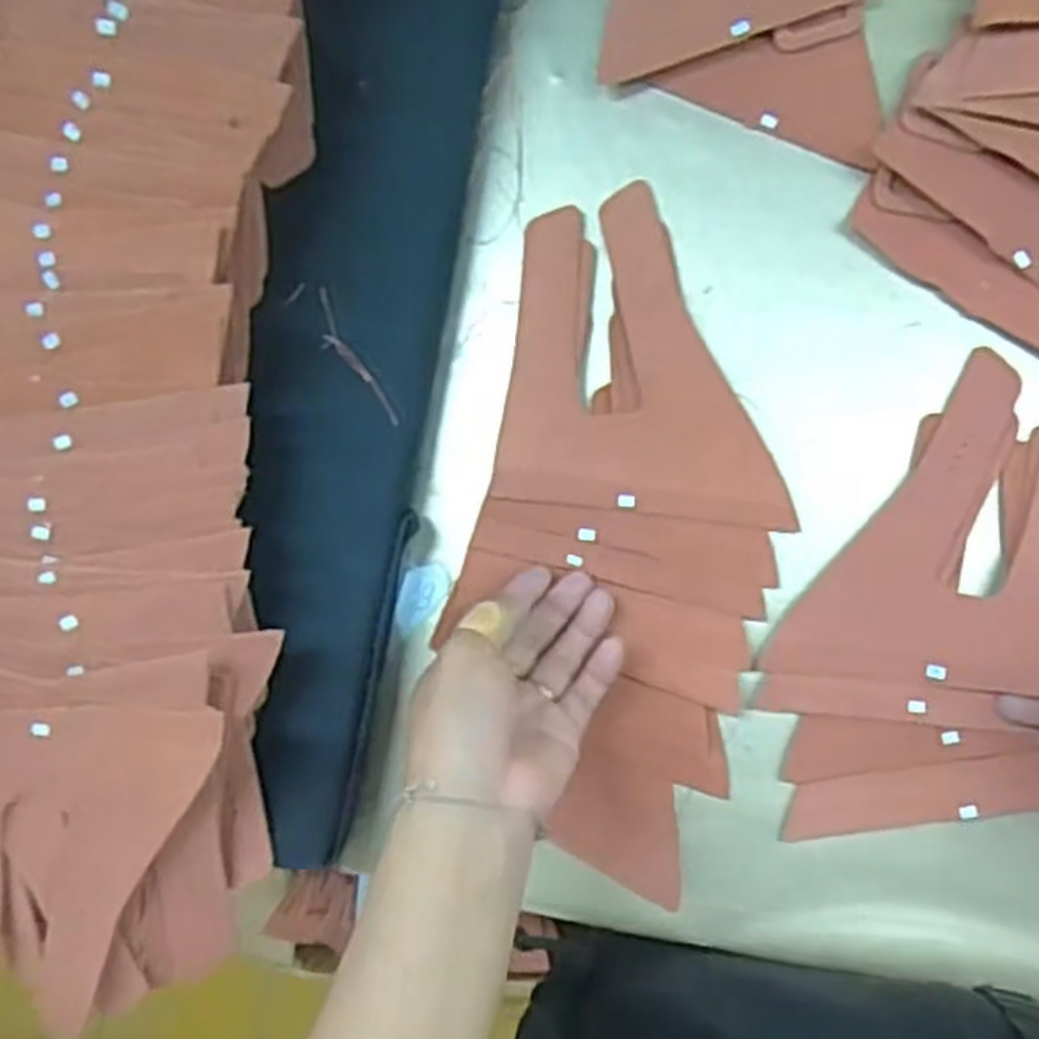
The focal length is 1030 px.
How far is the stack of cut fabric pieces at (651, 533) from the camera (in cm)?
51.9
